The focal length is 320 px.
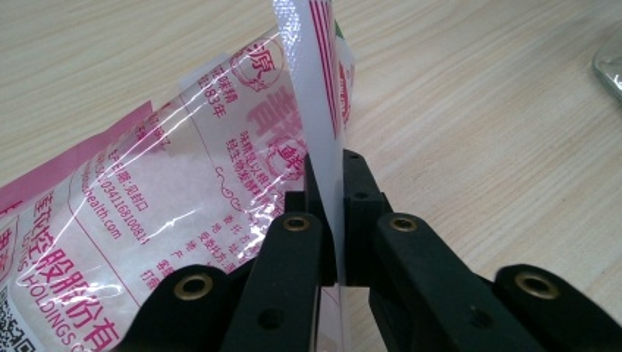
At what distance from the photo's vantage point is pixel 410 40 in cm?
20.0

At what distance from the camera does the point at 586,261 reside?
126mm

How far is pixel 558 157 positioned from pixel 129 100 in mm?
225

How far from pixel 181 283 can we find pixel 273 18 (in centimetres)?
20.1

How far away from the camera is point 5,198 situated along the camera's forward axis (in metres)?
0.129

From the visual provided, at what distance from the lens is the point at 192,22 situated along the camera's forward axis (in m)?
0.215

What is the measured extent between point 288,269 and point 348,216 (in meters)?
0.026

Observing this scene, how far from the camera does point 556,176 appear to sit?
146mm

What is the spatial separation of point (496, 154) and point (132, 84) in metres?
0.201

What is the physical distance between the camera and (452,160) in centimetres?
15.3

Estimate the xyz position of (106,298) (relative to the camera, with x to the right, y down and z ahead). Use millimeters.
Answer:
(-58, 34, 89)

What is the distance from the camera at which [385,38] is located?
0.659ft

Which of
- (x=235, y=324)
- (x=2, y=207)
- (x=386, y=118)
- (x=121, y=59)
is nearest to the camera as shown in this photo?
(x=235, y=324)

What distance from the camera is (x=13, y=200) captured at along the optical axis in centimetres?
12.6

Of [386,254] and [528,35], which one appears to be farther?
[528,35]

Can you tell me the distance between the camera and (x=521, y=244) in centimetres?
13.1

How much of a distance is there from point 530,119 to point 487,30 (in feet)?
0.248

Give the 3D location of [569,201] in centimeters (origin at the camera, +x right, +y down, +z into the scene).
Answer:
(11.4, 1.1, 14.0)

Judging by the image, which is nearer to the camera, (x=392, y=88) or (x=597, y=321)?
(x=597, y=321)

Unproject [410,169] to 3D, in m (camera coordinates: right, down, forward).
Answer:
(0.047, -0.003, 0.151)

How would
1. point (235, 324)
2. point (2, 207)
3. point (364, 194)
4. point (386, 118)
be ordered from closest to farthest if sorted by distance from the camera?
point (235, 324) → point (364, 194) → point (2, 207) → point (386, 118)

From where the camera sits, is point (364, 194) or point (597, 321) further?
point (364, 194)

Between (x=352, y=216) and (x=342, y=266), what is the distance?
0.015 metres
